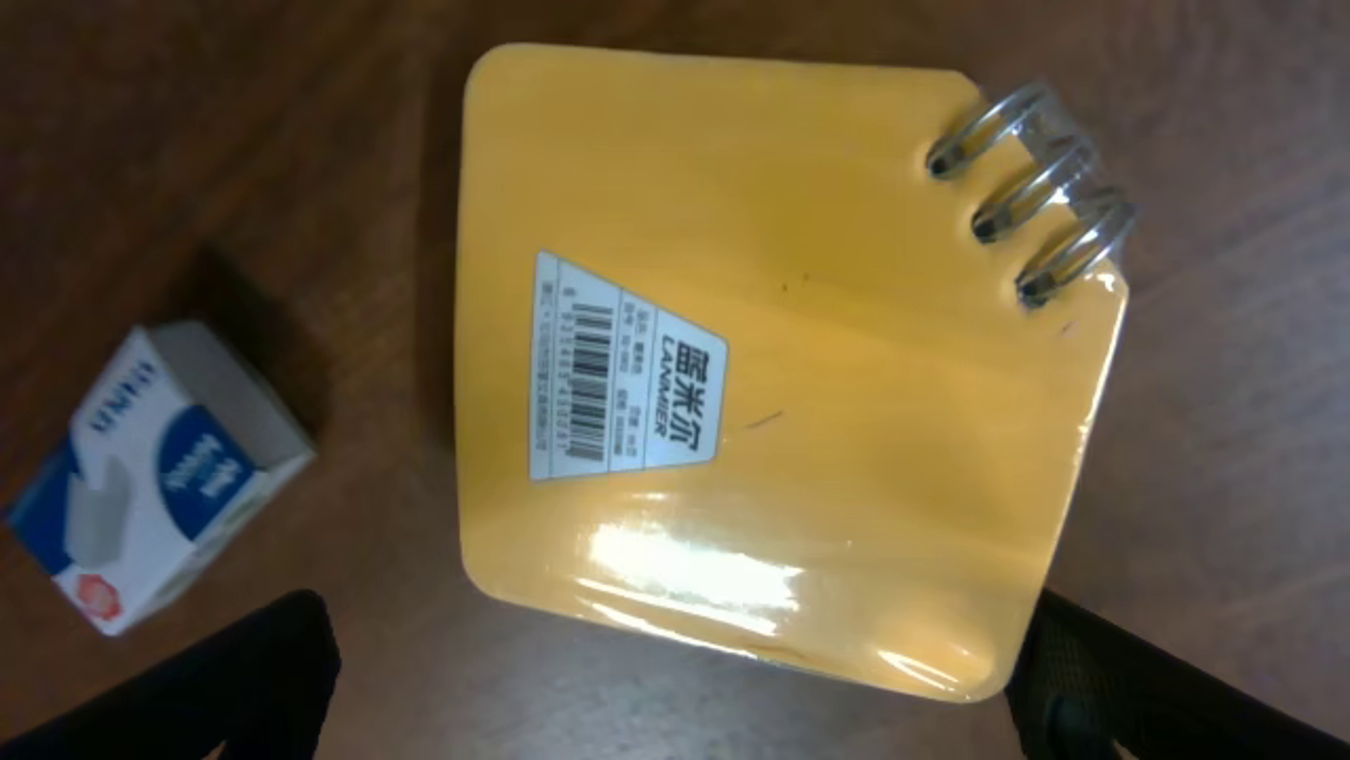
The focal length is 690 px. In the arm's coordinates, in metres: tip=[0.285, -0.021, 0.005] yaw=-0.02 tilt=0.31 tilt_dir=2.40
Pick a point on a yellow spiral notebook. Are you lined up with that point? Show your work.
Yellow spiral notebook: pixel (789, 307)
Where the gripper would land: (675, 613)
Gap right in the image ≈ 0.014 m
Gap up in the image ≈ 0.044 m
Image right, in the arm's axes = (cos(yaw), sin(yaw)) = (cos(-0.02), sin(-0.02)) = (1.000, -0.020)
Image up, in the arm's axes = (-sin(yaw), cos(yaw)) = (0.020, 1.000)
Move = gap right · image right + gap up · image up = 0.014 · (1.000, -0.020) + 0.044 · (0.020, 1.000) = (0.015, 0.044) m
New position = tip + move = (0.285, -0.021) + (0.015, 0.044) = (0.300, 0.023) m
Distance to move = √(0.015² + 0.044²) = 0.046 m
Lined up (within 0.02 m)? 0.046 ≥ 0.02, so no
